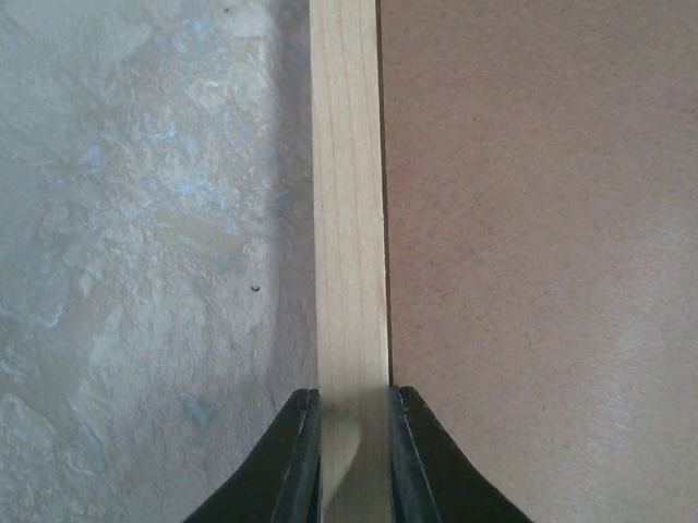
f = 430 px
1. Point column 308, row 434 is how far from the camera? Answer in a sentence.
From the viewpoint of this photo, point column 308, row 434 is 2.8 inches away.
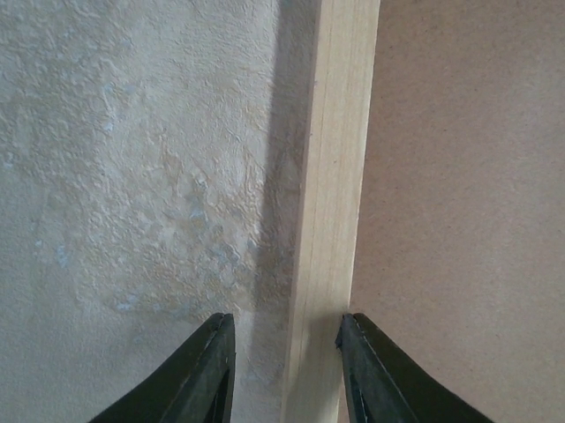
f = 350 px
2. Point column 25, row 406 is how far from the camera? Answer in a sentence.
From the viewpoint of this photo, point column 25, row 406 is 4.3 inches away.
